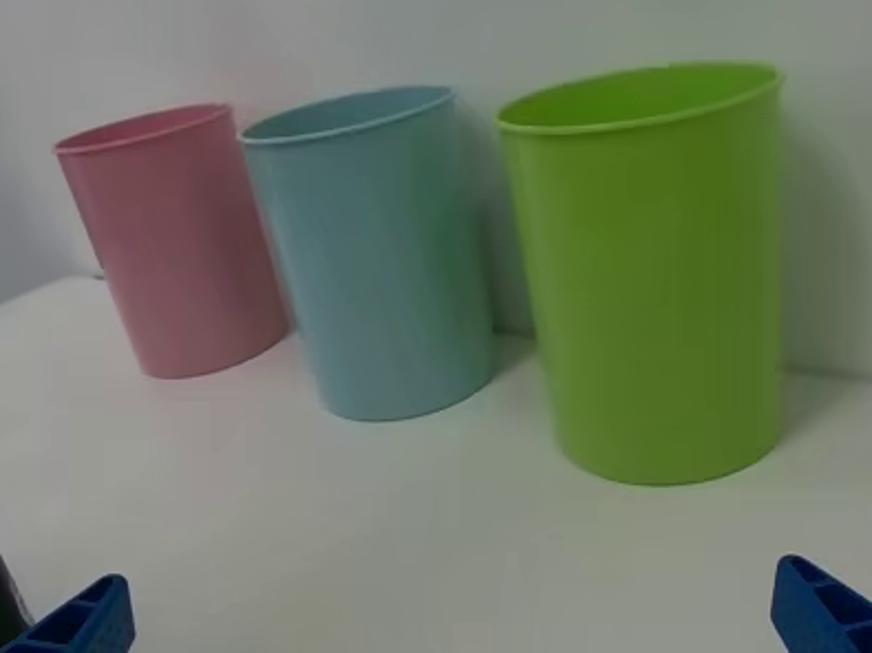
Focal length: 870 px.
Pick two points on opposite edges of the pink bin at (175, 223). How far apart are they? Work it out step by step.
Actual span ~ 26.7 cm
Opposite edges: (139, 115), (208, 371)
Span in the image = sqrt((208 - 139)**2 + (371 - 115)**2) = 265 px
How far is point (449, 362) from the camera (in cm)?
65.6
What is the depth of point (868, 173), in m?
0.529
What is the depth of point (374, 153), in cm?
57.2
